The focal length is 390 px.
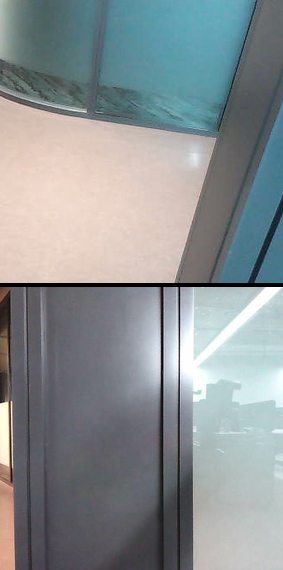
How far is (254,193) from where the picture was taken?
0.246m

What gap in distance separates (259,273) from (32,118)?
6.827ft

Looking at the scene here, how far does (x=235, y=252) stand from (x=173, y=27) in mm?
2119

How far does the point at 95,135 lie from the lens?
217.5 cm

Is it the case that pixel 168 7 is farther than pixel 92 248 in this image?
Yes

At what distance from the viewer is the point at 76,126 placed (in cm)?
223.7

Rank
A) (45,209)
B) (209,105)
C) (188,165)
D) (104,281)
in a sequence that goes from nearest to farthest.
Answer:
(104,281), (45,209), (188,165), (209,105)

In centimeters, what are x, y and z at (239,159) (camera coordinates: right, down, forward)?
(6.8, 1.3, 27.0)

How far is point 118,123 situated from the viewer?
240.1 centimetres

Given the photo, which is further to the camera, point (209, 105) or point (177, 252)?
point (209, 105)

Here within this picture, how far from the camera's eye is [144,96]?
2421 millimetres

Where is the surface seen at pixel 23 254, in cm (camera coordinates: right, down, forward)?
(-39.0, 37.3, 125.1)

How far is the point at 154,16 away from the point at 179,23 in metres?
0.152

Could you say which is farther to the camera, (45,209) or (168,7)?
(168,7)

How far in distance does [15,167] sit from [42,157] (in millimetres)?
161

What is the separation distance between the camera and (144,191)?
174.7 cm

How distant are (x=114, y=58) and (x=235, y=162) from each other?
2104mm

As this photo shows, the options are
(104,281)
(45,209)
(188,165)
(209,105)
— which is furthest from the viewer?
(209,105)

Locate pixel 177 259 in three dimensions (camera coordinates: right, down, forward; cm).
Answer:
(13.0, 42.5, 138.3)

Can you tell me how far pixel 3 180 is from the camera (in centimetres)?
160.7

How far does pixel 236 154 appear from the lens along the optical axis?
0.909ft

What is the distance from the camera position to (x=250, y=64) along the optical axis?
0.279m

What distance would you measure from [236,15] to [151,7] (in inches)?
18.92
